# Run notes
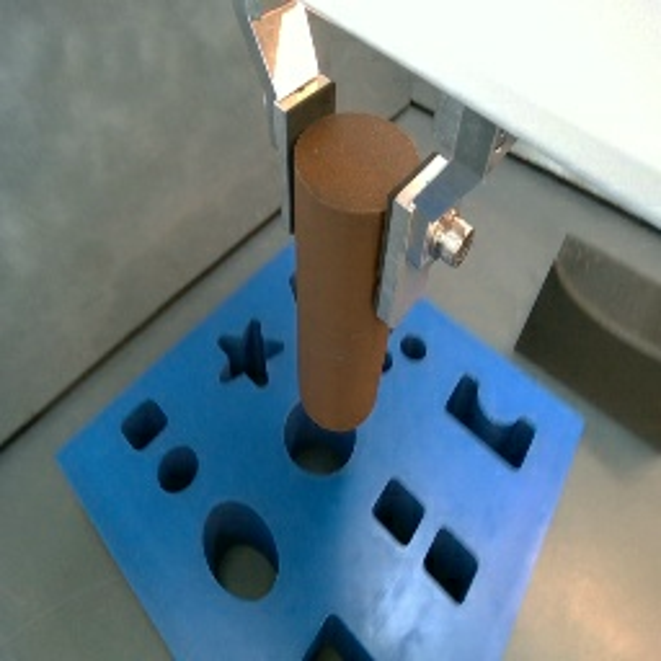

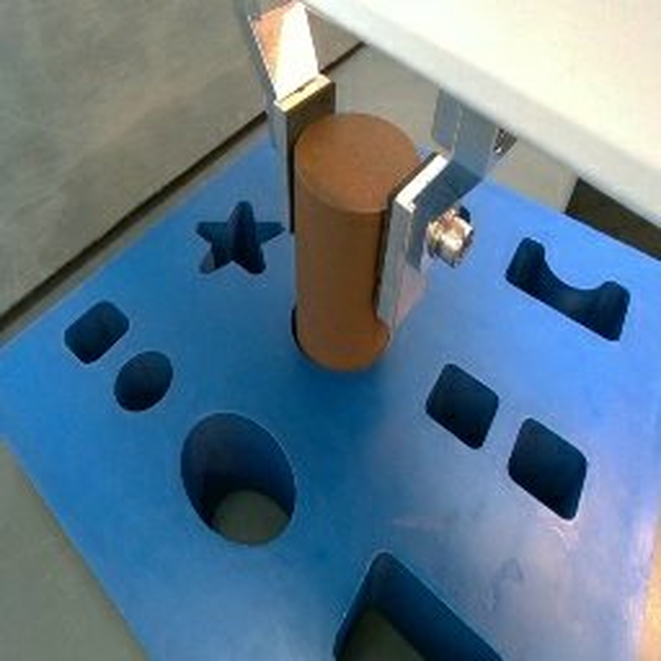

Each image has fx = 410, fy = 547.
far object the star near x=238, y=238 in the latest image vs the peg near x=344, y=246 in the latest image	The star.
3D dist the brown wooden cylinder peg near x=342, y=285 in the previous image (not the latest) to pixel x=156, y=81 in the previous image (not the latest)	29.6 centimeters.
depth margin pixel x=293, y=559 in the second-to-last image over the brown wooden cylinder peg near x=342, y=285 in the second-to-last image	6.3 centimeters.
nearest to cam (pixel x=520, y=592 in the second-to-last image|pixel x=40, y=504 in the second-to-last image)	Pixel x=520, y=592 in the second-to-last image.
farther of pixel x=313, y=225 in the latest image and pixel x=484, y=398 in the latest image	Pixel x=484, y=398 in the latest image.
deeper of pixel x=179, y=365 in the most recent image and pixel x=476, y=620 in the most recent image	Pixel x=179, y=365 in the most recent image.
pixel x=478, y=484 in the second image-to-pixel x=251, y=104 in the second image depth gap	20.5 centimeters.
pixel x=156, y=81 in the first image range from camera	34.5 centimeters.
